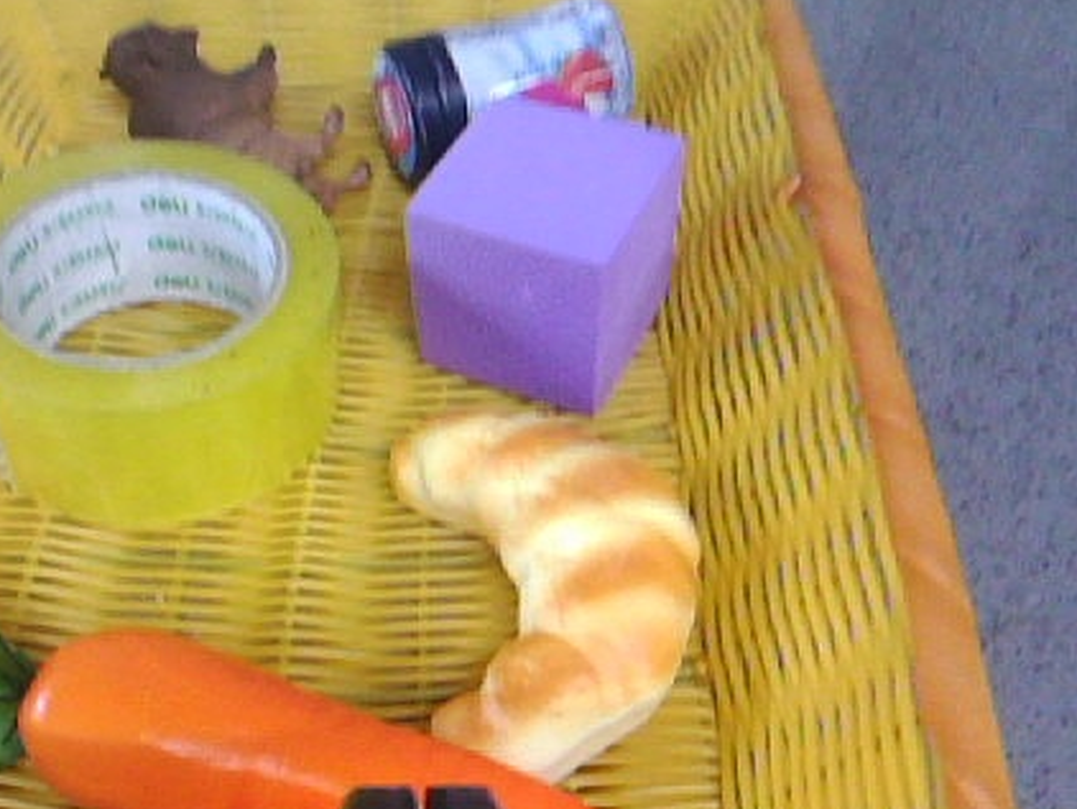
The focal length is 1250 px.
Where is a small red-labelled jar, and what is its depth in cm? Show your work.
Pixel: (501, 75)
Endpoints: (379, 121), (626, 39)
Size in the image = √((626 − 379)² + (121 − 39)²) = 260 px
Real size ≈ 8.3 cm
Depth = focal length × real size ÷ size in the image = 1250 × 8.3 ÷ 260 = 39.9 cm
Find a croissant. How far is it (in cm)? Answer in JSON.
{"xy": [572, 590], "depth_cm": 29.0}
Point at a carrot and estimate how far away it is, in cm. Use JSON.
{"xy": [279, 751], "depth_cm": 25.5}
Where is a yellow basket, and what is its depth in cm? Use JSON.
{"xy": [886, 560], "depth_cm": 26.9}
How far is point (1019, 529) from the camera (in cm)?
35.6
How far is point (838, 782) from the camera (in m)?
0.258
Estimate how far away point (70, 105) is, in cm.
44.2
